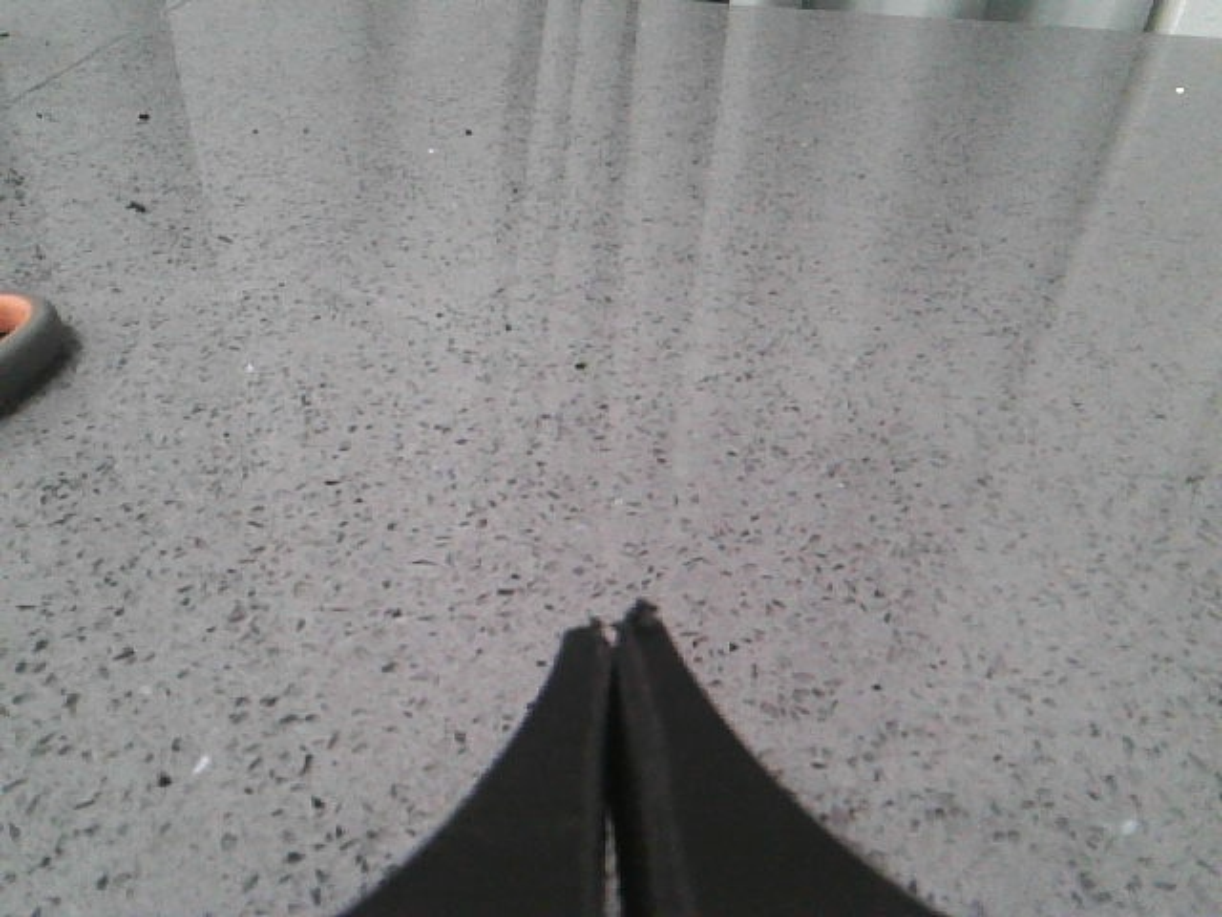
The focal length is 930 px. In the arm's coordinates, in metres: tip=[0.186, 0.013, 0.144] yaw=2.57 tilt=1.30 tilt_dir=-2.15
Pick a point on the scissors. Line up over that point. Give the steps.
Scissors: pixel (27, 344)
Where the gripper would land: (619, 868)
Gap right in the image ~ -0.139 m
Gap up in the image ~ 0.122 m
Image right, in the arm's axes = (cos(yaw), sin(yaw)) = (cos(2.57), sin(2.57)) = (-0.841, 0.541)
Image up, in the arm's axes = (-sin(yaw), cos(yaw)) = (-0.541, -0.841)
Move = gap right * image right + gap up * image up = -0.139 * (-0.841, 0.541) + 0.122 * (-0.541, -0.841) = (0.051, -0.178) m
Goal = tip + move = (0.186, 0.013) + (0.051, -0.178) = (0.237, -0.165) m
Length of the move = sqrt(0.051**2 + (-0.178)**2) = 0.185 m
Lined up before the move (within 0.02 m)? 0.185 >= 0.02, so no
